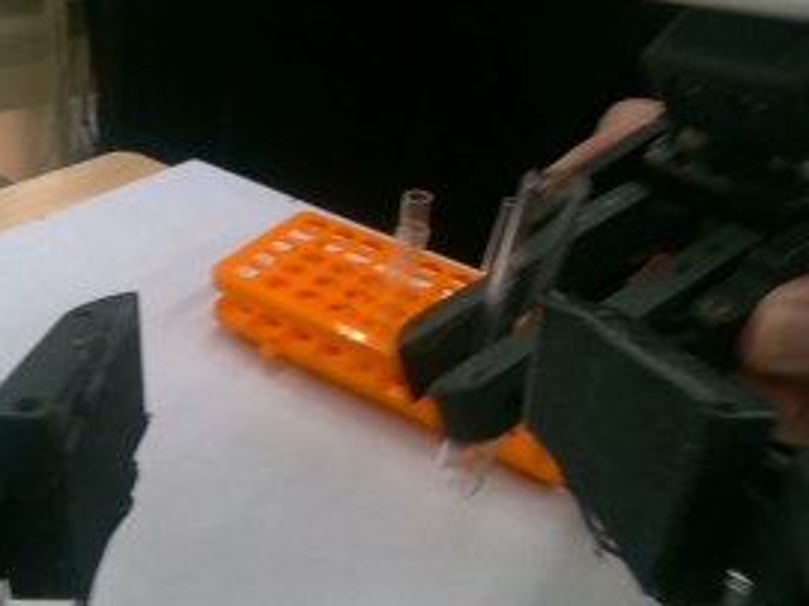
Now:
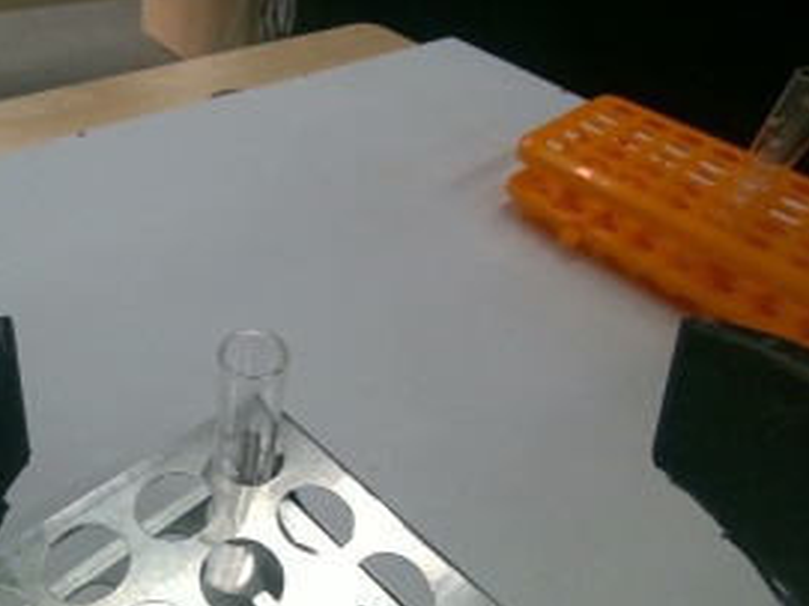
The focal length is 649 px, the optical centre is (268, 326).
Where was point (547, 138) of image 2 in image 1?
[238, 264]
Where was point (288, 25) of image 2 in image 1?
[98, 134]
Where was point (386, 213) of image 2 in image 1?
hidden
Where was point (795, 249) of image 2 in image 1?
hidden
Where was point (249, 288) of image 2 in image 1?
out of view
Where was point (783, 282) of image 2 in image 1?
hidden
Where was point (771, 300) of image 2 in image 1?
hidden
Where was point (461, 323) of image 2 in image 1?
[157, 461]
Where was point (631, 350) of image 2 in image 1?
[321, 456]
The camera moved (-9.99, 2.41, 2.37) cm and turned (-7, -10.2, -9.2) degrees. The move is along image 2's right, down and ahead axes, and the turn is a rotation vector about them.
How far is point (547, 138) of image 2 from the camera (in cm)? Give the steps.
In image 1: (238, 264)
Lens distortion: small
With the camera's turn undone = (238, 264) rotated by (7, 10.2, 9.2) degrees = (371, 187)
Parallax in x = 371 - 547 = -176 px
Pixels from centre = 371 - 268 = 103 px
Depth = (focal length * move right - pixels from centre * move ahead) / parallax = (649 * (-9.99) - 103 * 2.37) / (-176) = (-6483.51 - 244.11) / (-176) = -6727.62 / (-176) = 38.2 cm
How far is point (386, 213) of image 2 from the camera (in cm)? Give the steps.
In image 1: hidden, so can't triangulate
Depth: about 38.5 cm
